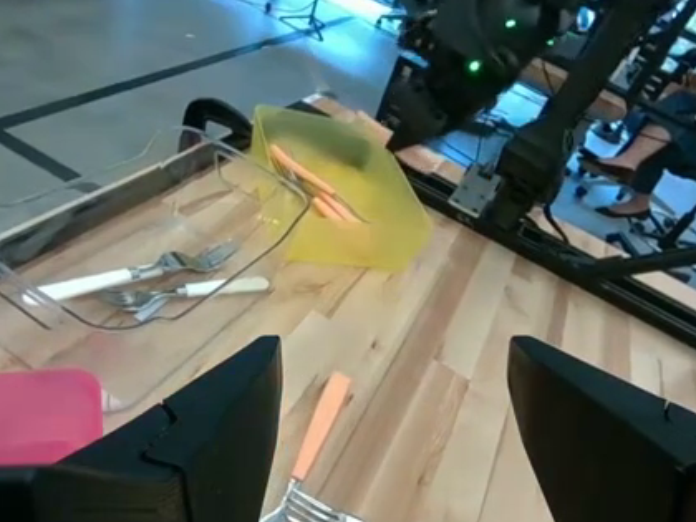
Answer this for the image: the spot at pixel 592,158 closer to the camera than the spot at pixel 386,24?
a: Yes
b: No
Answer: a
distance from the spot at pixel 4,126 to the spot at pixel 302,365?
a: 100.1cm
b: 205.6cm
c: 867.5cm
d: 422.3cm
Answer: b
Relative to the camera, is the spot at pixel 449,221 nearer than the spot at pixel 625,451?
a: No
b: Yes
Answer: a
